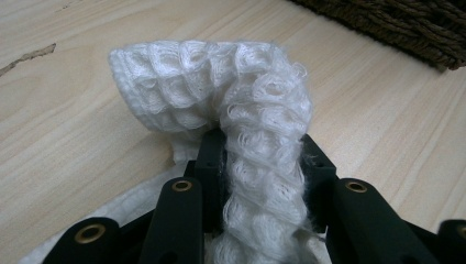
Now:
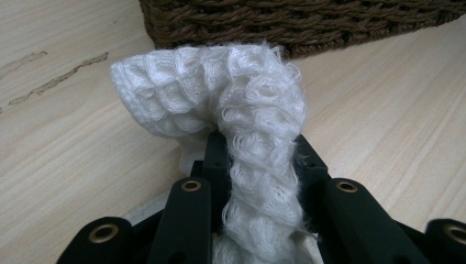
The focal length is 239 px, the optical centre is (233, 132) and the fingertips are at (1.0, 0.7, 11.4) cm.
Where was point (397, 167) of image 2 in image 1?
[397, 171]
